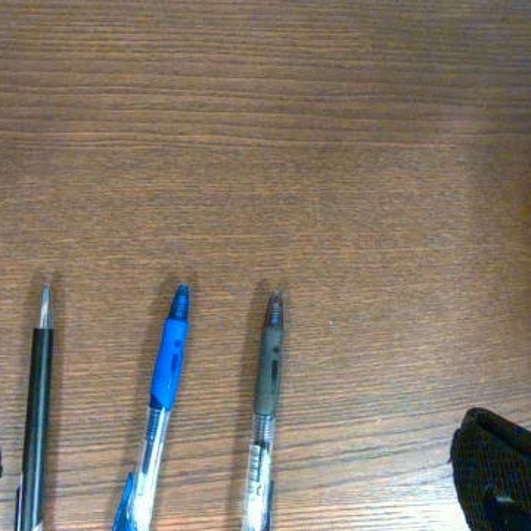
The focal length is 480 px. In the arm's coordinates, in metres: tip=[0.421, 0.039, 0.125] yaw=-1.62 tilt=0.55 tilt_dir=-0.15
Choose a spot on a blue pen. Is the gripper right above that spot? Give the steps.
Blue pen: at (167, 391)
Going straight down, the gripper lands at: (208, 362)
Offset right in the picture ≈ -0.018 m
Offset up in the picture ≈ -0.012 m
Picture right, in the arm's axes = (cos(yaw), sin(yaw)) = (cos(-1.62), sin(-1.62)) = (-0.049, -0.999)
Picture up, in the arm's axes = (-sin(yaw), cos(yaw)) = (0.999, -0.049)
Move = offset right * picture right + offset up * picture up = -0.018 * (-0.049, -0.999) + (-0.012) * (0.999, -0.049) = (-0.011, 0.019) m
Target = tip + move = (0.421, 0.039) + (-0.011, 0.019) = (0.410, 0.058) m
Distance to move = sqrt((-0.011)^2 + 0.019^2) = 0.022 m
Lined up (within 0.02 m)? 0.022 >= 0.02, so no
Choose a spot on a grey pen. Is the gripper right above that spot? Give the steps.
Grey pen: at (266, 384)
Going straight down, the gripper lands at: (208, 362)
Offset right in the picture ≈ 0.027 m
Offset up in the picture ≈ -0.010 m
Picture right, in the arm's axes = (cos(yaw), sin(yaw)) = (cos(-1.62), sin(-1.62)) = (-0.049, -0.999)
Picture up, in the arm's axes = (-sin(yaw), cos(yaw)) = (0.999, -0.049)
Move = offset right * picture right + offset up * picture up = 0.027 * (-0.049, -0.999) + (-0.010) * (0.999, -0.049) = (-0.011, -0.026) m
Target = tip + move = (0.421, 0.039) + (-0.011, -0.026) = (0.410, 0.013) m
Distance to move = sqrt((-0.011)^2 + (-0.026)^2) = 0.028 m
Lined up (within 0.02 m)? 0.028 >= 0.02, so no
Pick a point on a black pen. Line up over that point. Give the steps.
Black pen: at (37, 398)
Going straight down, the gripper lands at: (208, 362)
Offset right in the picture ≈ -0.077 m
Offset up in the picture ≈ -0.017 m
Picture right, in the arm's axes = (cos(yaw), sin(yaw)) = (cos(-1.62), sin(-1.62)) = (-0.049, -0.999)
Picture up, in the arm's axes = (-sin(yaw), cos(yaw)) = (0.999, -0.049)
Move = offset right * picture right + offset up * picture up = -0.077 * (-0.049, -0.999) + (-0.017) * (0.999, -0.049) = (-0.013, 0.078) m
Target = tip + move = (0.421, 0.039) + (-0.013, 0.078) = (0.408, 0.117) m
Distance to move = sqrt((-0.013)^2 + 0.078^2) = 0.079 m
Lined up to begin with (within 0.02 m)? 0.079 >= 0.02, so no
